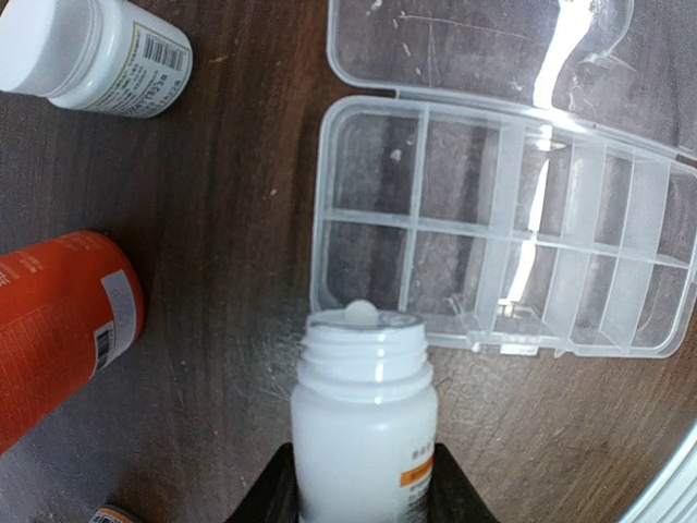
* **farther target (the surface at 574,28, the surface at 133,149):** surface at 133,149
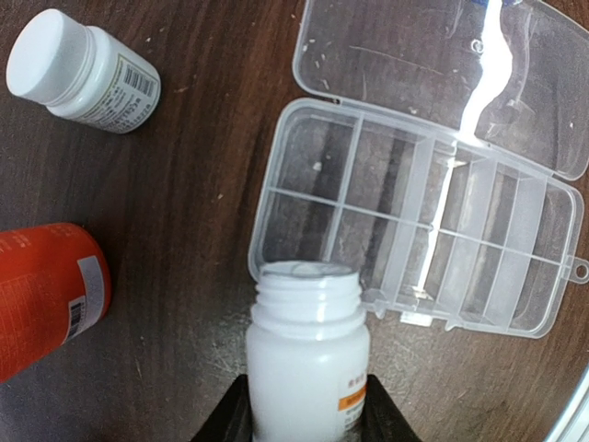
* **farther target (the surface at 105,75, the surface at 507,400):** surface at 507,400
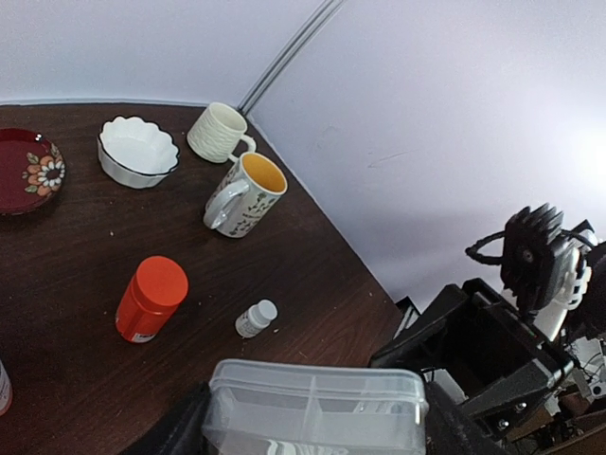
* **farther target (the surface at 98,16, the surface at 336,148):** surface at 336,148
